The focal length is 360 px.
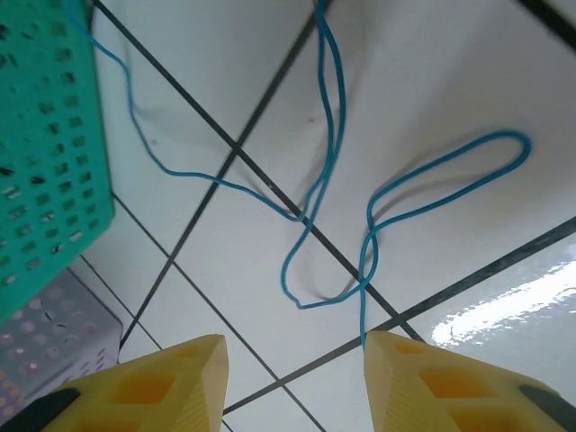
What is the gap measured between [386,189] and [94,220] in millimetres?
177

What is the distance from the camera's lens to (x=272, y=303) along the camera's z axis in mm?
186

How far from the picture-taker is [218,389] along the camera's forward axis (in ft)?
0.28

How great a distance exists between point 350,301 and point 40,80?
167mm

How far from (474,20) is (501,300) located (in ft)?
0.29

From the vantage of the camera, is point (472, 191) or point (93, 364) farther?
point (93, 364)

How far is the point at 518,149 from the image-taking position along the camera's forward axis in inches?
3.95

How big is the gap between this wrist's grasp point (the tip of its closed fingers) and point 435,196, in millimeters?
68

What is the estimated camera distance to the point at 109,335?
29.2cm

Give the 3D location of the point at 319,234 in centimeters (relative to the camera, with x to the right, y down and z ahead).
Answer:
(1.3, 0.6, 15.1)

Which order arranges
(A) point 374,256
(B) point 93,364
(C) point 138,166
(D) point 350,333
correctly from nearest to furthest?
(A) point 374,256, (D) point 350,333, (C) point 138,166, (B) point 93,364

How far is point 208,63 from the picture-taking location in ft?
0.48

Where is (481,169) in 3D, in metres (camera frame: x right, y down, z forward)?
(0.059, -0.015, 0.108)

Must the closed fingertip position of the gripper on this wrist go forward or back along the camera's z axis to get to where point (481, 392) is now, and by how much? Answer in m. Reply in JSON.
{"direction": "back", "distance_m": 0.030}

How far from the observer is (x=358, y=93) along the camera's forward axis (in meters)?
0.12

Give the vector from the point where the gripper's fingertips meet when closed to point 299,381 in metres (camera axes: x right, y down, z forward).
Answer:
(0.004, 0.057, 0.108)

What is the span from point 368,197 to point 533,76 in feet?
0.20

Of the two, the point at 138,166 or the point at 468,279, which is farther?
the point at 138,166

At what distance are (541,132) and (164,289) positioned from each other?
0.22 meters

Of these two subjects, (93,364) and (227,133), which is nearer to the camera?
(227,133)

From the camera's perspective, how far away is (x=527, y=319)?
118 millimetres

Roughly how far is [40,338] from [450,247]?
0.964 ft

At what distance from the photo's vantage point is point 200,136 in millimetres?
165

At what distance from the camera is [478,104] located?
0.10 m

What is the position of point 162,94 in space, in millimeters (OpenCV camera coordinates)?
(-59, -59, 167)

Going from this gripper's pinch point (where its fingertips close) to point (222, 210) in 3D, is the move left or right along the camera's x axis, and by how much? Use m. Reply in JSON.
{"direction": "left", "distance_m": 0.034}

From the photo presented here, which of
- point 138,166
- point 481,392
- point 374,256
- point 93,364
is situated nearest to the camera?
point 481,392
